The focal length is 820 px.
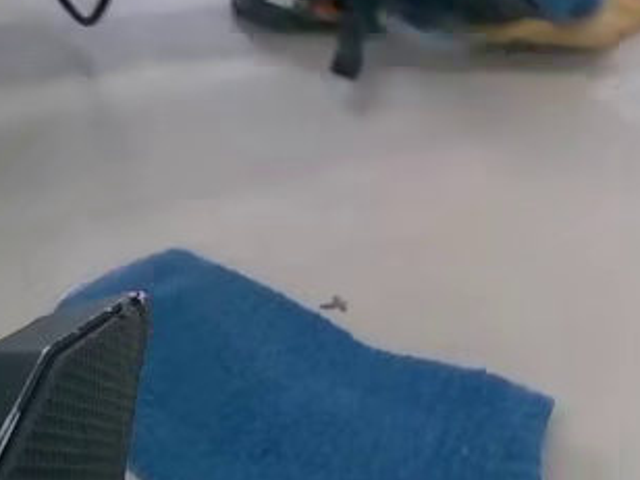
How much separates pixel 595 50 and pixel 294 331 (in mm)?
243

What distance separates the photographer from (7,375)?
74 mm

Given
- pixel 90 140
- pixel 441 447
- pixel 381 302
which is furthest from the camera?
pixel 90 140

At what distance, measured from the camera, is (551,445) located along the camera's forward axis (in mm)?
213

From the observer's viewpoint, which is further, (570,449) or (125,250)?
(125,250)

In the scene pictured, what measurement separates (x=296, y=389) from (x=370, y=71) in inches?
7.83

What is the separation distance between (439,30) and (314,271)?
165mm

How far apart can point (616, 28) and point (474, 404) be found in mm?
254

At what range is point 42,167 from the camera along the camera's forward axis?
1.050ft

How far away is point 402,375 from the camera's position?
226 mm

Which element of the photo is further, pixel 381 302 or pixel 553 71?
pixel 553 71

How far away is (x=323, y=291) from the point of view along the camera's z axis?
0.263 metres

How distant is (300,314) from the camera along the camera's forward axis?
24.5cm

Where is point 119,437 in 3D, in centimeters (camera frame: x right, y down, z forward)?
(-2.2, 2.2, 9.1)

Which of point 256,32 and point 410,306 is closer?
point 410,306

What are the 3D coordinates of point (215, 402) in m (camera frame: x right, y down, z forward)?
(-0.028, 0.044, 0.223)

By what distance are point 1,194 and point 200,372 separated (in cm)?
12.5

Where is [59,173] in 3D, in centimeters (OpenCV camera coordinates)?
(-10.0, -2.5, 31.6)

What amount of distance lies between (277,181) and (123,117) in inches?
3.25

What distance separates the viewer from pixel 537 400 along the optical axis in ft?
0.713

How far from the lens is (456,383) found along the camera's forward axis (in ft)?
0.730

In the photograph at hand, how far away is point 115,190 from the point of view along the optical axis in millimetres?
307

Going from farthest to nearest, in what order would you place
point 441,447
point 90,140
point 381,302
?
point 90,140
point 381,302
point 441,447
